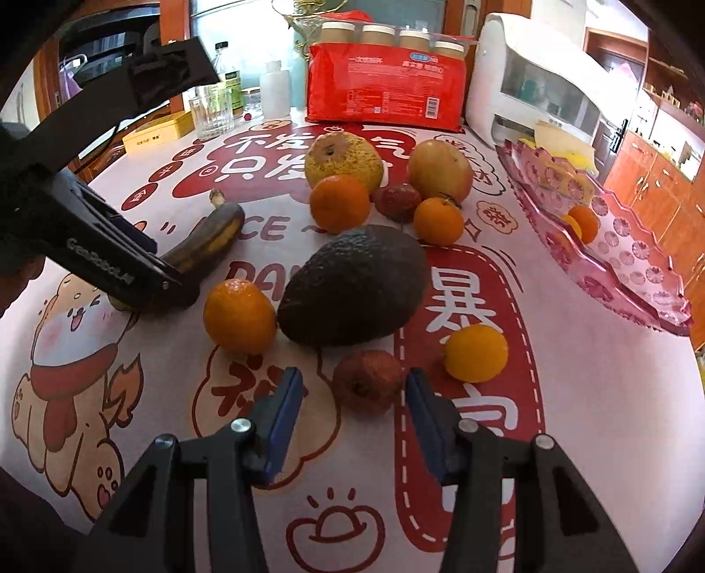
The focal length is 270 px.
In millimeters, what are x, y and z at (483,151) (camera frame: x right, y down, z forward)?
(225, -264, 375)

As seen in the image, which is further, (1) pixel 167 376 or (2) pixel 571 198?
(2) pixel 571 198

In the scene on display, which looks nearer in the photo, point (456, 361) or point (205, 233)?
point (456, 361)

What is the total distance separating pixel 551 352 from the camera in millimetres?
151

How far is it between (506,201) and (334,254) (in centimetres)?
26.2

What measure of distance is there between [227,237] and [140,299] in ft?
0.245

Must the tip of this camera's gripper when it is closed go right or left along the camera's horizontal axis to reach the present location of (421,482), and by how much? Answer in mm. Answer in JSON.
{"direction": "right", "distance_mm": 31}

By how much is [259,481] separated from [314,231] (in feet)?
0.594

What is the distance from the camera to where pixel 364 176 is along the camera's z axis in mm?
200

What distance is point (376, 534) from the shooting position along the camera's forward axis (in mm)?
90

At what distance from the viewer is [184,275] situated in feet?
0.480

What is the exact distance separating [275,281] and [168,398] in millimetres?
103

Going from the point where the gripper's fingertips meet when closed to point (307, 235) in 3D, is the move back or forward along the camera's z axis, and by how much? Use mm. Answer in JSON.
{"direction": "forward", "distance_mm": 75}

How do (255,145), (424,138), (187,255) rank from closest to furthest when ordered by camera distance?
(187,255), (255,145), (424,138)

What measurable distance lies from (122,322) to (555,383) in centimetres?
31.0

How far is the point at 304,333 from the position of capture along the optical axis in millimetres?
127

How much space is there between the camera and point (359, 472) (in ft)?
0.358

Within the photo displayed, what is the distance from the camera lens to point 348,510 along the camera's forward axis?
3.83 inches

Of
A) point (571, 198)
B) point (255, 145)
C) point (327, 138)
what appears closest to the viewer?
point (327, 138)

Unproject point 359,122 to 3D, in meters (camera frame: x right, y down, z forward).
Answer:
(0.011, -0.320, 0.397)

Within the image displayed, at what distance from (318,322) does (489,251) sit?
0.167 m

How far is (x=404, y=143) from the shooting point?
0.348m

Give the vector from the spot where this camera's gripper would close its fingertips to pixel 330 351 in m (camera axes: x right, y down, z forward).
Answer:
(-0.014, -0.010, 0.018)

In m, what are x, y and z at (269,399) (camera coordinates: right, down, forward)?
(-0.032, 0.036, 0.093)

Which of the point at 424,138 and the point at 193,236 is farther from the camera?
the point at 424,138

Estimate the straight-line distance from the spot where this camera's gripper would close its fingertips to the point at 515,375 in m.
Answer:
0.100

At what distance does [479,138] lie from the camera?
1.387 feet
